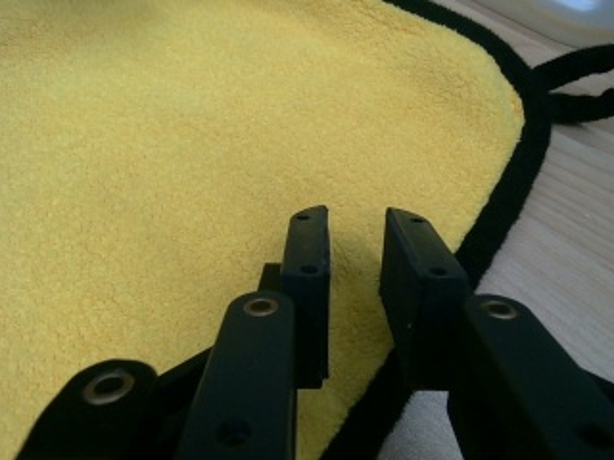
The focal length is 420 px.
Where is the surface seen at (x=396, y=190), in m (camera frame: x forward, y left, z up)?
(0.114, -0.025, 0.011)

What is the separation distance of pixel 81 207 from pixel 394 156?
86 millimetres

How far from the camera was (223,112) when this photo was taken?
133 mm

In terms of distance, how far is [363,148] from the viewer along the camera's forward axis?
0.123 m

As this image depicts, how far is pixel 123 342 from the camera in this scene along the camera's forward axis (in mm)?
92

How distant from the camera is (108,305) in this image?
9.6 cm

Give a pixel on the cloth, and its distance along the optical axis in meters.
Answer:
(137, 144), 0.124 meters

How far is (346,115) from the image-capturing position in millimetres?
132

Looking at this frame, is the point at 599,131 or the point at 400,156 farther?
the point at 599,131

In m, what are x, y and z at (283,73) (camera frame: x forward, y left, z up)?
(0.144, 0.008, 0.054)

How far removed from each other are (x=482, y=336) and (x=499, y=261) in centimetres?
6.2

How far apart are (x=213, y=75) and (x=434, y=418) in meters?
0.124

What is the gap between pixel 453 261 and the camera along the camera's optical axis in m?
0.076

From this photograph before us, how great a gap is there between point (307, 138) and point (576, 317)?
9.2 centimetres

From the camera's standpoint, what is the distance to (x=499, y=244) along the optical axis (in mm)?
113

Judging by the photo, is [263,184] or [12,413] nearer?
[12,413]

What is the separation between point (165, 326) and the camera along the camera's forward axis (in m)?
0.094

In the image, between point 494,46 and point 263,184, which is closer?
point 263,184
